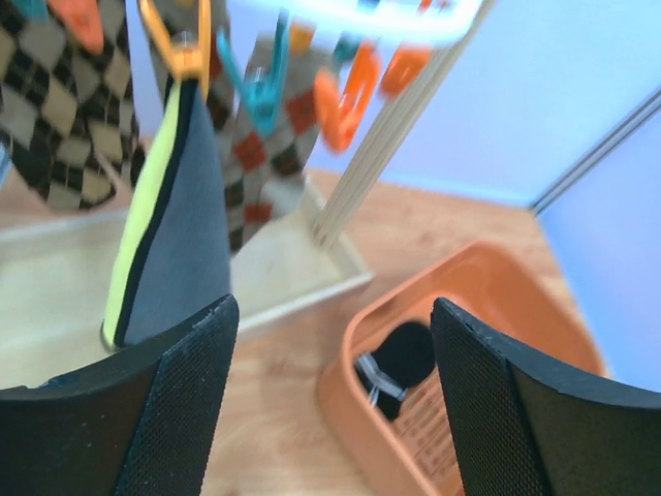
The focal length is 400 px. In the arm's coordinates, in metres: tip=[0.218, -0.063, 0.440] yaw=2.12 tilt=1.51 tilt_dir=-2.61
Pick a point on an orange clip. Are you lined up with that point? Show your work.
Orange clip: at (187, 66)
Going straight down, the gripper lands at: (212, 474)
Error right in the image ~ -0.081 m
Error up in the image ~ 0.127 m
Image right, in the arm's axes = (cos(yaw), sin(yaw)) = (cos(2.12), sin(2.12)) = (-0.522, 0.853)
Image up, in the arm's axes = (-sin(yaw), cos(yaw)) = (-0.853, -0.522)
Move = error right * image right + error up * image up = -0.081 * (-0.522, 0.853) + 0.127 * (-0.853, -0.522) = (-0.066, -0.135) m
Target = tip + move = (0.218, -0.063) + (-0.066, -0.135) = (0.152, -0.198) m
Distance to move = sqrt((-0.066)**2 + (-0.135)**2) = 0.150 m
Lined up (within 0.02 m)? 0.150 >= 0.02, so no
